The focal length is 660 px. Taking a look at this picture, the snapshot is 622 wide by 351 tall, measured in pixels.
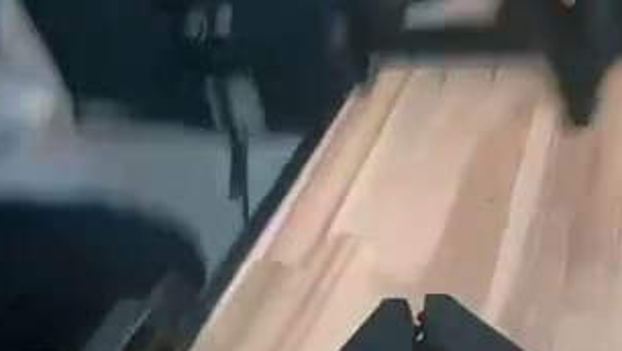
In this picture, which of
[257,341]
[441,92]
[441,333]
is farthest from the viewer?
[441,92]

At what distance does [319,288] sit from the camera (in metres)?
0.472

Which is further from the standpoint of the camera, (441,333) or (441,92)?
(441,92)

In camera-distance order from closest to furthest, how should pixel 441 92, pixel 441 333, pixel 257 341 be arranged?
pixel 441 333, pixel 257 341, pixel 441 92

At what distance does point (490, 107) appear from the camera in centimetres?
63.3

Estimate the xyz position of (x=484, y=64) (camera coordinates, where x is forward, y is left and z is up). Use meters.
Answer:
(0.711, -0.188, 0.120)

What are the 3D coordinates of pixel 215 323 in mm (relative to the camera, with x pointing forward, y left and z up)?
(466, 67, -105)

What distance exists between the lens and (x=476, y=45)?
0.751 m

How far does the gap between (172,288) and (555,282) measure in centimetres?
25.4

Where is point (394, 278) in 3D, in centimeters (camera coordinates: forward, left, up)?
(46.2, -6.0, -7.3)

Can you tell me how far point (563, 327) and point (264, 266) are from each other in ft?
0.734

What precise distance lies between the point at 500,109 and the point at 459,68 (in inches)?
4.20

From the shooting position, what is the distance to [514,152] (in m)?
0.560

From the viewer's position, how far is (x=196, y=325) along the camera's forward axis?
0.464 metres

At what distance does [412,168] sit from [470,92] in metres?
0.139

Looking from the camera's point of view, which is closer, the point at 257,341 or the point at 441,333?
the point at 441,333

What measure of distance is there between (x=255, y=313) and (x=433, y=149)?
0.754 feet

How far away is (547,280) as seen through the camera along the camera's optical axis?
426 mm

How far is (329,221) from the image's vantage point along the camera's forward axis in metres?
0.536

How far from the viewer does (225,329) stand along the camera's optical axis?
0.458 metres

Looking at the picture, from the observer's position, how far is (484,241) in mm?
474

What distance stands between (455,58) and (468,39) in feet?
0.149
